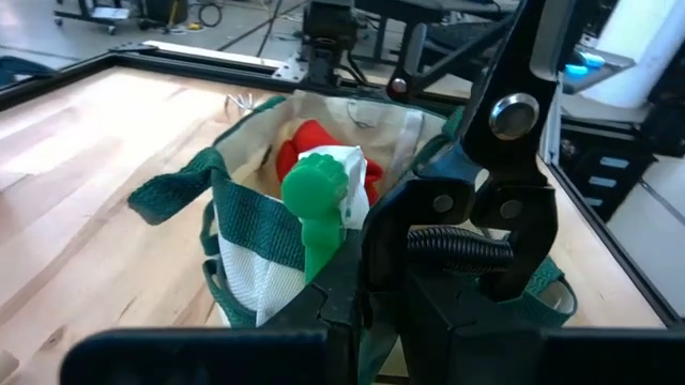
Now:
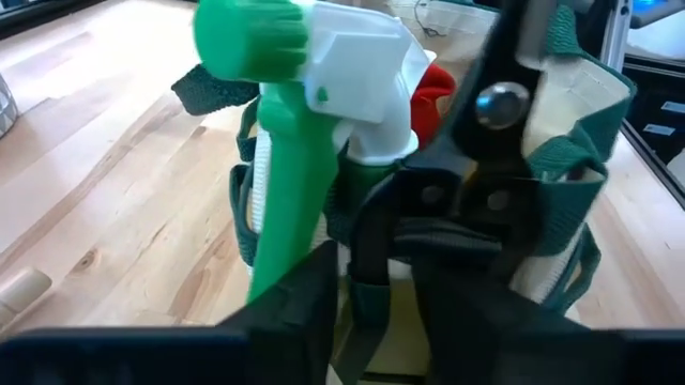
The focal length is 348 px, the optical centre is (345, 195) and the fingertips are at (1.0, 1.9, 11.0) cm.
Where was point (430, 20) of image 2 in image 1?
[360, 116]
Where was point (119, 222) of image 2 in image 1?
[89, 299]
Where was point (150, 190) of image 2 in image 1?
[122, 265]
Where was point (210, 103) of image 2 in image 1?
[167, 212]
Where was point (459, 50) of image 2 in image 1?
[385, 139]
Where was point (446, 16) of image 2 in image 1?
[373, 112]
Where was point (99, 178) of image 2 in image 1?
[71, 254]
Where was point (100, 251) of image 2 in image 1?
[68, 328]
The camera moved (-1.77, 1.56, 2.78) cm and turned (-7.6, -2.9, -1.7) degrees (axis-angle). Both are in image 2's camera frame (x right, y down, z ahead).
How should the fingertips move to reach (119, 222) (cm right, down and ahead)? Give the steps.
In image 1: (89, 299)
Lens distortion: small
Without the rotation = (89, 299) rotated by (7.6, 2.9, 1.7) degrees = (120, 241)
Shift in y = 241 - 222 = 19 px
Pixels from centre = 241 - 195 = 46 px
Depth = (focal length * move down - pixels from centre * move ahead) / shift = (348 * 1.56 - 46 * 2.78) / 19 = (542.88 - 127.88) / 19 = 415 / 19 = 21.8 cm
Right of the camera = (x - centre x) * depth / focal length = (119 - 345) * 21.8 / 348 = -14.2 cm
Down from the camera = (y - centre y) * depth / focal length = (222 - 195) * 21.8 / 348 = 1.7 cm
Offset = (right, down, depth) - fingertips = (-14.2, 1.7, 21.8) - (1.0, 1.9, 11.0) = (-15.2, -0.2, 10.8) cm
Between the fingers? no
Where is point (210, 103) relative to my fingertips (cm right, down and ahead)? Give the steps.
In image 1: (167, 212)
Lens distortion: small
Without the rotation = (167, 212) rotated by (7.6, 2.9, 1.7) degrees = (188, 161)
Shift in y = 161 - 103 = 58 px
Pixels from centre = 161 - 195 = -34 px
Depth = (focal length * move down - pixels from centre * move ahead) / shift = (348 * 1.56 - (-34) * 2.78) / 58 = (542.88 - (-94.52)) / 58 = 637.4 / 58 = 11.0 cm
Right of the camera = (x - centre x) * depth / focal length = (210 - 345) * 11.0 / 348 = -4.3 cm
Down from the camera = (y - centre y) * depth / focal length = (103 - 195) * 11.0 / 348 = -2.9 cm
Offset = (right, down, depth) - fingertips = (-4.3, -2.9, 11.0) - (1.0, 1.9, 11.0) = (-5.3, -4.8, 0.0) cm
Between the fingers? no
